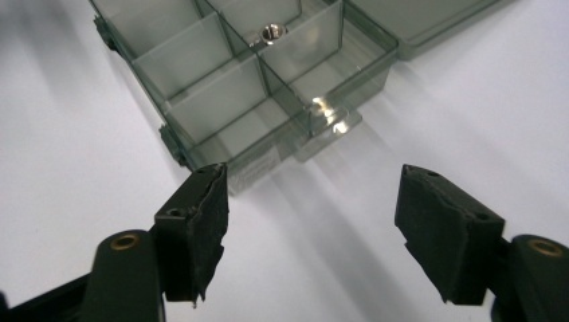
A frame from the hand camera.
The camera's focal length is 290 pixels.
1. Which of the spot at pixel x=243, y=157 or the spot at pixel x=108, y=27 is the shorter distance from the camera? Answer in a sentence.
The closer one is the spot at pixel x=243, y=157.
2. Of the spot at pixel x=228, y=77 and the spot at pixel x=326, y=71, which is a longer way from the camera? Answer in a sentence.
The spot at pixel x=326, y=71 is farther.
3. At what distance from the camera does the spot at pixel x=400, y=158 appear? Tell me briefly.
17.6 centimetres.
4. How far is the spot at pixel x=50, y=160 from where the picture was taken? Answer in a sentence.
The camera is 21.6 centimetres from the spot at pixel x=50, y=160.
